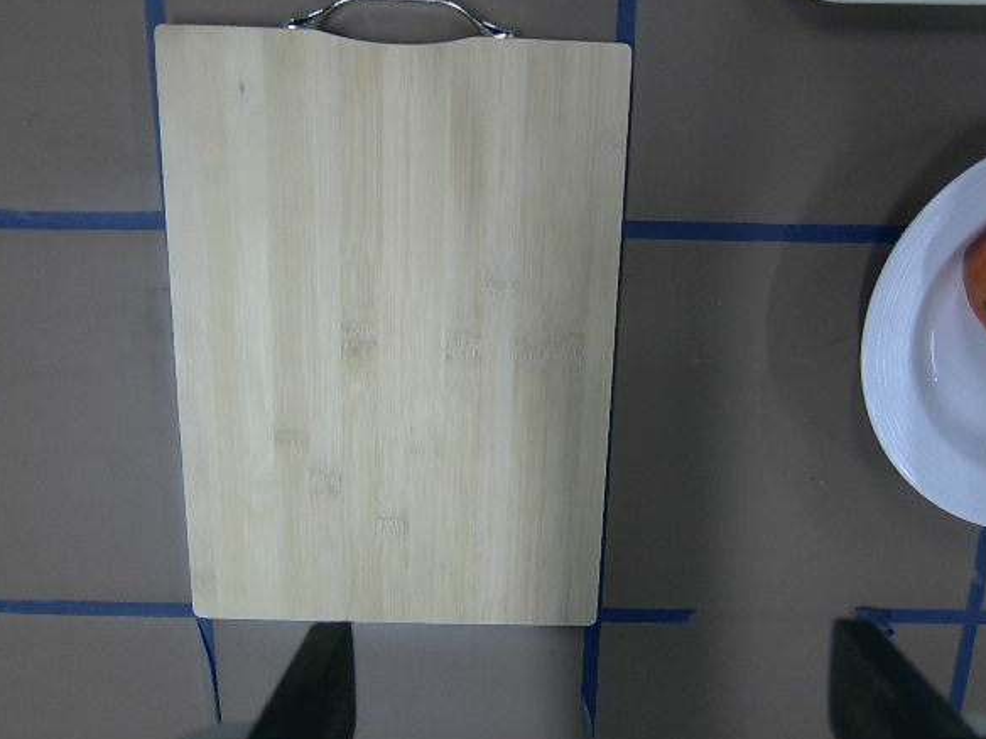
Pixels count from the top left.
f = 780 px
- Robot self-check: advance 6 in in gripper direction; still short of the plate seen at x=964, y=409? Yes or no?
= yes
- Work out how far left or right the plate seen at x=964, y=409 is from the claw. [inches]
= right by 9.3
